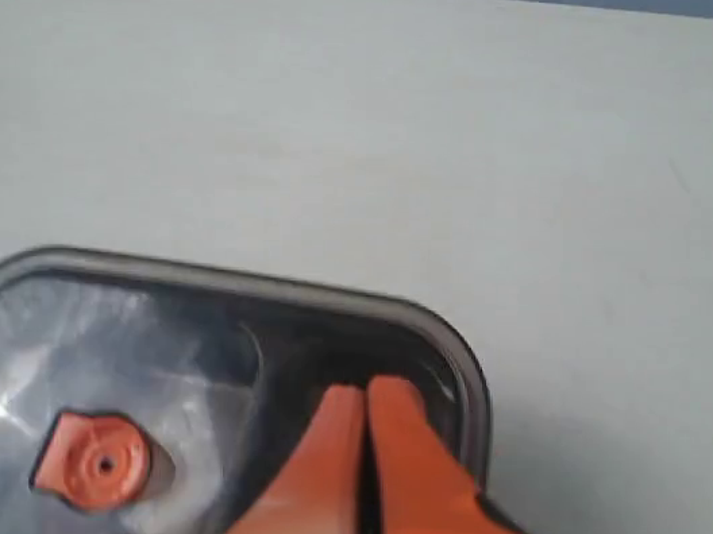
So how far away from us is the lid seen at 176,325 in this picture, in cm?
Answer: The estimated depth of the lid seen at 176,325 from the camera is 26.8 centimeters.
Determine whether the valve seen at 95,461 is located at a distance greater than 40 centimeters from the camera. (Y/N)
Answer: N.
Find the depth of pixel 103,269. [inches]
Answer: Pixel 103,269 has a depth from the camera of 11.3 inches.
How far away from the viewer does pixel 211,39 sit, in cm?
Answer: From where the picture was taken, pixel 211,39 is about 50.0 centimeters away.
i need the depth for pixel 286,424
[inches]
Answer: Looking through the camera, pixel 286,424 is about 9.5 inches away.
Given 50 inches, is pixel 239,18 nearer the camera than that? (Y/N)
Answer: Y.
